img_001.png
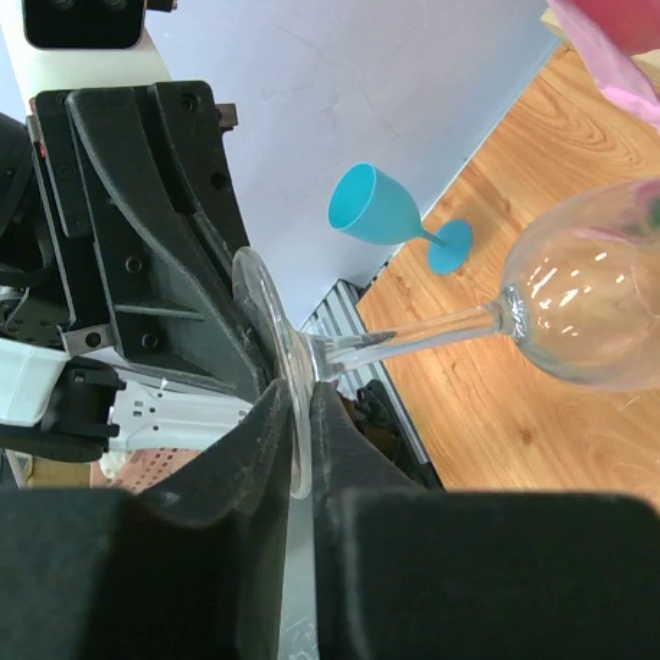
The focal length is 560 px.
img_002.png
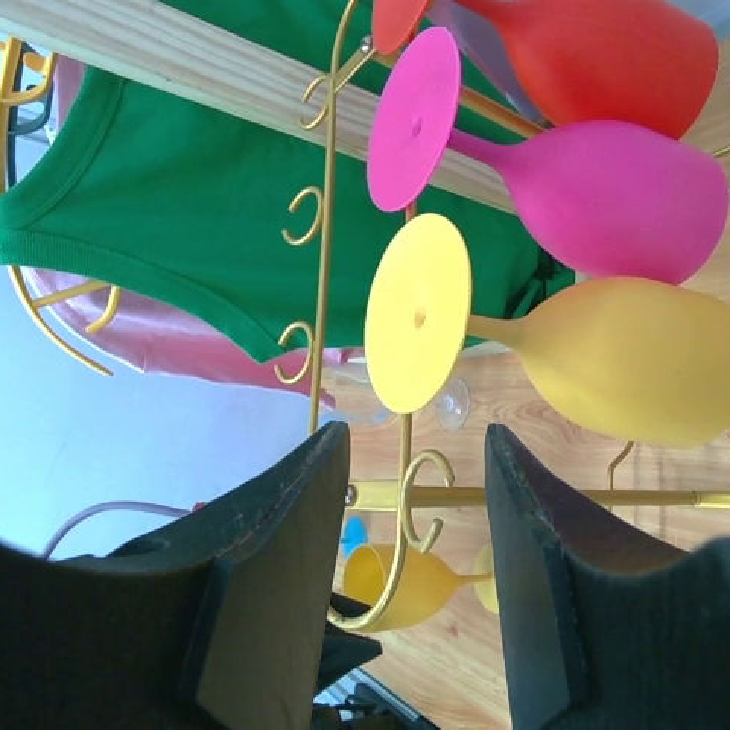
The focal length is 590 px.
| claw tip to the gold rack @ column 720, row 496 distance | 35.3 centimetres |
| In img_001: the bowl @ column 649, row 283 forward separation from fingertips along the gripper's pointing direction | 2.7 centimetres |
